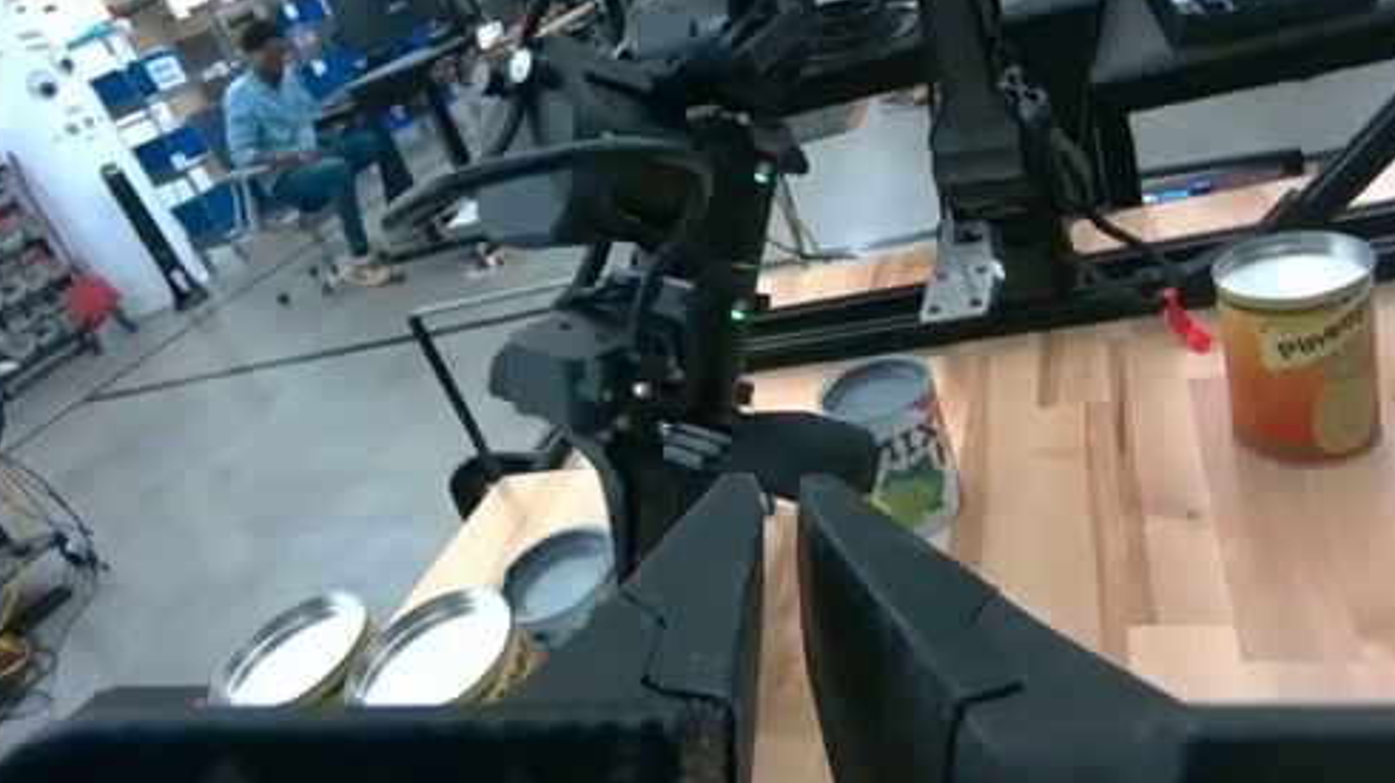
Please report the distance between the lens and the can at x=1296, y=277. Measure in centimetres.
44.7
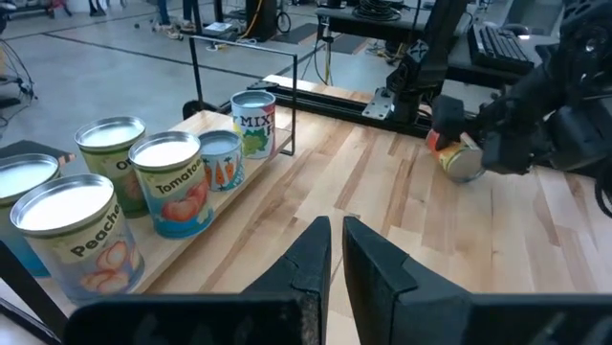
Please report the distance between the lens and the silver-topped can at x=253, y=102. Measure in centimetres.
45.3
